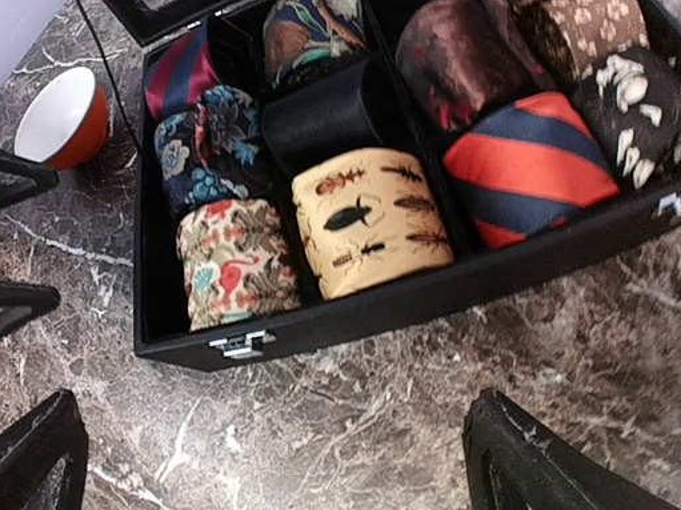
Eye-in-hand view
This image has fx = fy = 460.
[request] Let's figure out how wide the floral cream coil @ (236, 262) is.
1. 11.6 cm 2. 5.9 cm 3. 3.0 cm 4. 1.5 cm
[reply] 2
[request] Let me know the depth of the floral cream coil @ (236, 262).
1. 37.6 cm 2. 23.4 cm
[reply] 2
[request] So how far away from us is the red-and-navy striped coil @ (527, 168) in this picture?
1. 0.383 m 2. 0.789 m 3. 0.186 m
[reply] 3
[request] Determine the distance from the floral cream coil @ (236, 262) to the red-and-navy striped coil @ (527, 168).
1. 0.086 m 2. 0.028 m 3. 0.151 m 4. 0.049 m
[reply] 3
